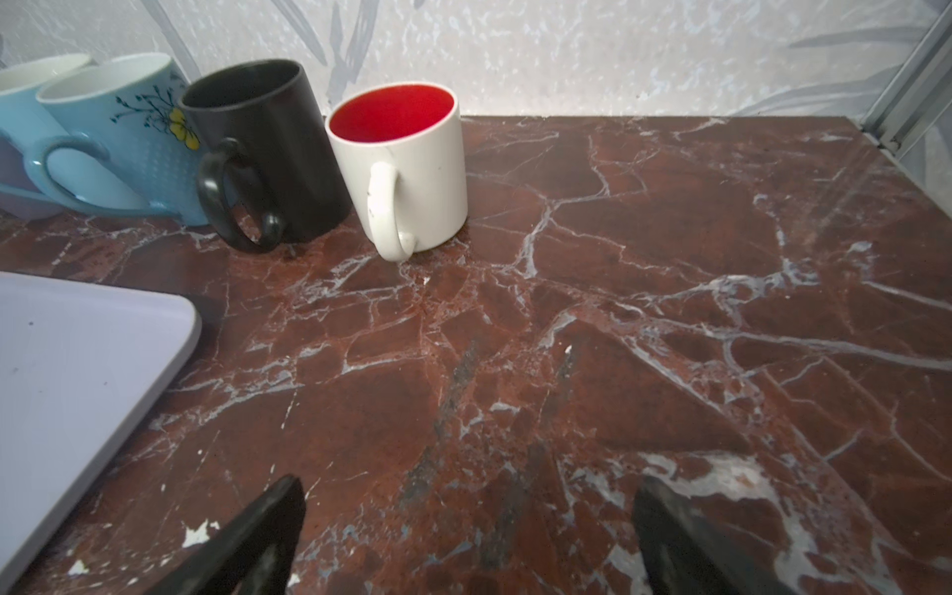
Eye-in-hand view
Along the direction of approach, how far does the handle @ (394, 242) lie ahead of the tips? A rough figure will do. Say it as you would aloud.
One hundred twenty-four millimetres.
Robot, is the black mug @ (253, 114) under 300 millimetres from your finger tips?
Yes.
Horizontal alignment with the handle @ (394, 242) requires moving which way, left or right?
Left.
How far above or below the gripper's pointing line does the handle @ (394, 242) sit in the in-hand camera? A rough figure will do. Say it as you would aloud.
Up twenty-nine millimetres.
